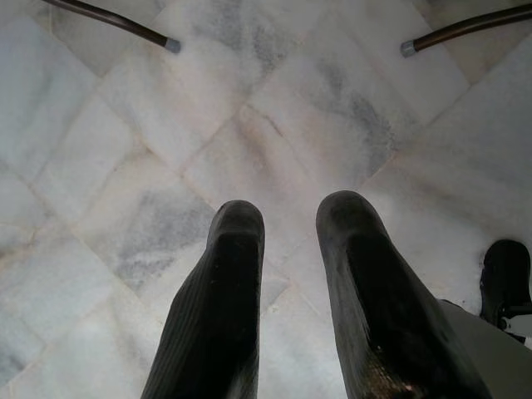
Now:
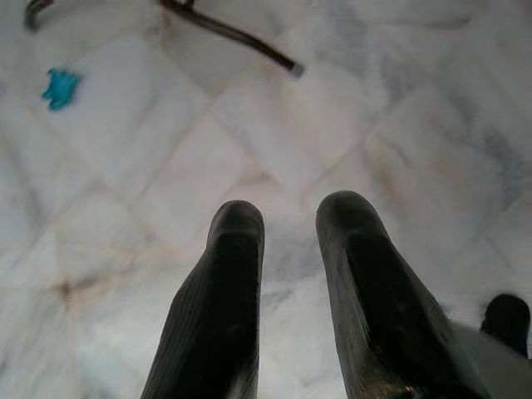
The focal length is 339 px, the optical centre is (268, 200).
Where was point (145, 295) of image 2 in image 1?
[46, 267]
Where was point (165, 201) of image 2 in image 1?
[61, 179]
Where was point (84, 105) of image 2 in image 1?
out of view
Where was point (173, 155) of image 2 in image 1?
[66, 134]
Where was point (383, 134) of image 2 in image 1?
[256, 105]
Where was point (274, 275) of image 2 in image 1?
[157, 245]
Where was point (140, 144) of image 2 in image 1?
[37, 125]
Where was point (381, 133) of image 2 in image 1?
[254, 104]
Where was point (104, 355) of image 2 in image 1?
[12, 323]
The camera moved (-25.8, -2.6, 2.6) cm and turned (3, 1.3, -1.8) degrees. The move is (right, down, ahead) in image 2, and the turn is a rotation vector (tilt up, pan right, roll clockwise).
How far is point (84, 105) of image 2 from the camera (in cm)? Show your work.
In image 1: out of view, so can't triangulate
Depth by eye ≈ 78.3 cm
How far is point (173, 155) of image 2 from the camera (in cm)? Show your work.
In image 1: (66, 134)
Lens distortion: small
With the camera's turn undone = (66, 134) rotated by (-3, -1.3, 1.8) degrees = (59, 145)
Disparity in x = 59 - 173 = -114 px
Pixels from centre = 59 - 268 = -209 px
Depth = (focal length * move right - pixels from centre * move ahead) / disparity = (339 * (-25.8) - (-209) * 2.6) / (-114) = (-8746.2 - (-543.4)) / (-114) = -8202.8 / (-114) = 72.0 cm
